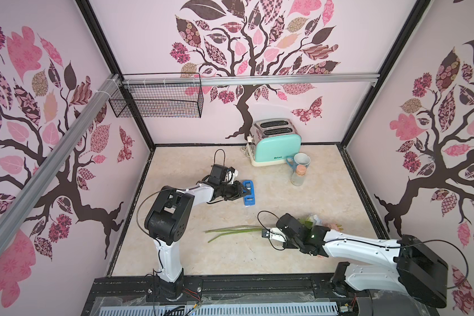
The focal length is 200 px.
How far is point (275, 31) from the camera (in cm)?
81.0
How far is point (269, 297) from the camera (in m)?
0.74
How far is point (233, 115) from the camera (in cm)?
113.4
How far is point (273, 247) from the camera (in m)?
0.73
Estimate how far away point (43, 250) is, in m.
0.58
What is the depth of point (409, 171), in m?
0.81
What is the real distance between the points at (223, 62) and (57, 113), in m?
0.63
